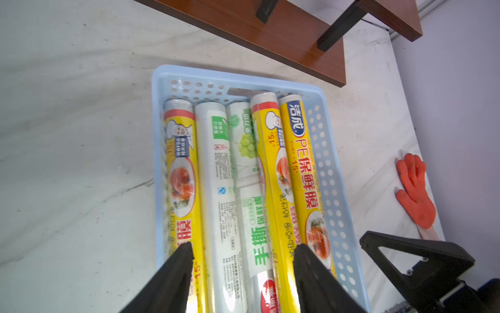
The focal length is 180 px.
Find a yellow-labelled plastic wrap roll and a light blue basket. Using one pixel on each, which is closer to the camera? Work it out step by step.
Yellow-labelled plastic wrap roll: at (268, 128), depth ~ 24.6 cm
Light blue basket: at (197, 85), depth ~ 22.1 cm
Depths: 22.1 < 24.6
Answer: light blue basket
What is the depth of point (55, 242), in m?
0.196
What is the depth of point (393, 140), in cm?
49.0
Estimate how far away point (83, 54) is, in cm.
24.5
